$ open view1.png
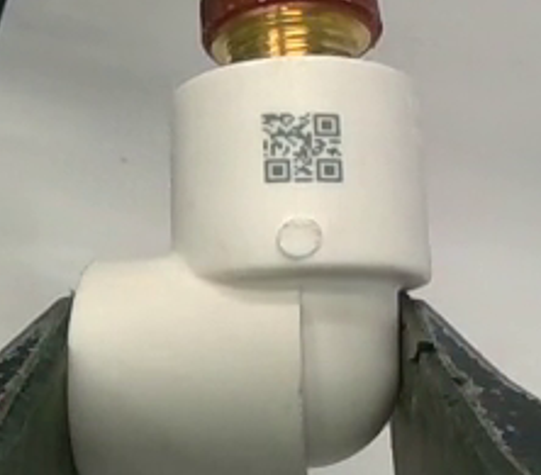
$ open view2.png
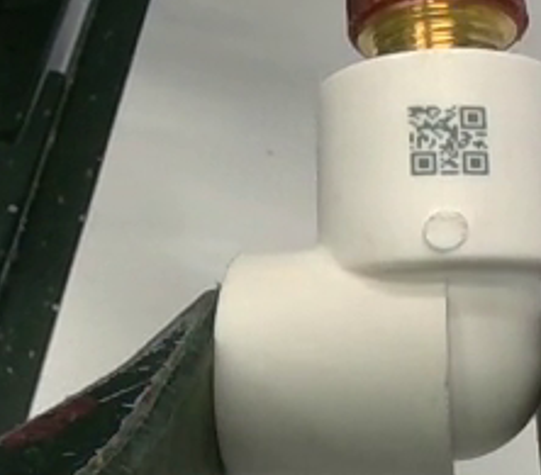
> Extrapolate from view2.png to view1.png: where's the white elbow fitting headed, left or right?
left
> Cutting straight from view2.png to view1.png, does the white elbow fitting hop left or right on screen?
left
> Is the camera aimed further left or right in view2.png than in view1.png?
left
